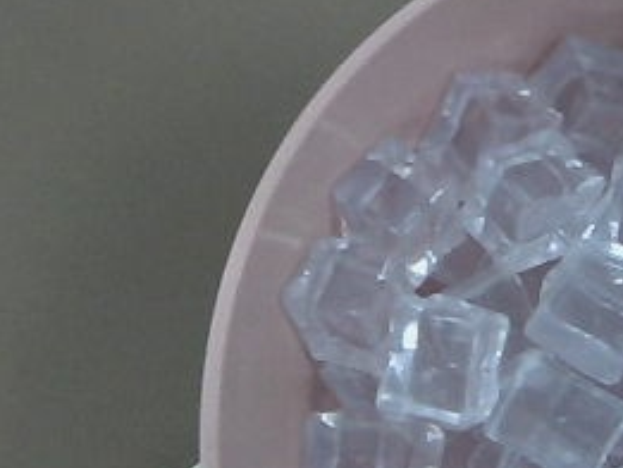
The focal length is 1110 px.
[INFO] depth of the point at column 99, row 77: 343 millimetres
[INFO] depth of the point at column 292, row 60: 333 millimetres
[INFO] the point at column 149, row 304 depth: 324 millimetres
[INFO] the point at column 492, row 325 or the point at column 122, row 325 farther away: The point at column 122, row 325
[INFO] distance from camera to the point at column 134, row 223: 330 millimetres
